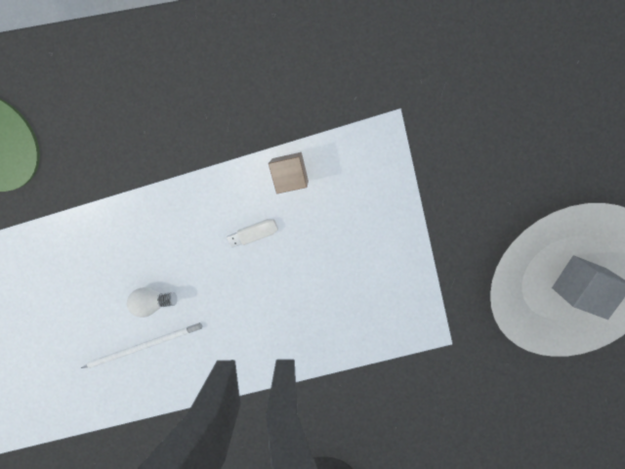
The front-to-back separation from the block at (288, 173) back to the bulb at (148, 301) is fifty-three millimetres.
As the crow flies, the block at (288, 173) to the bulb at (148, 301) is one hundred eighty-eight millimetres.
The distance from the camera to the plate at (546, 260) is three hundred seventy-one millimetres.
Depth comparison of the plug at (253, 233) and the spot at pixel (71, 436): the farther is the spot at pixel (71, 436).
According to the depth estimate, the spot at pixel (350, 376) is four hundred thirty-four millimetres from the camera.
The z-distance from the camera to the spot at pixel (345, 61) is three hundred twenty-one millimetres.
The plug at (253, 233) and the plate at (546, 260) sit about two hundred eighty-nine millimetres from each other.
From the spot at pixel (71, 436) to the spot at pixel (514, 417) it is five hundred thirty millimetres.
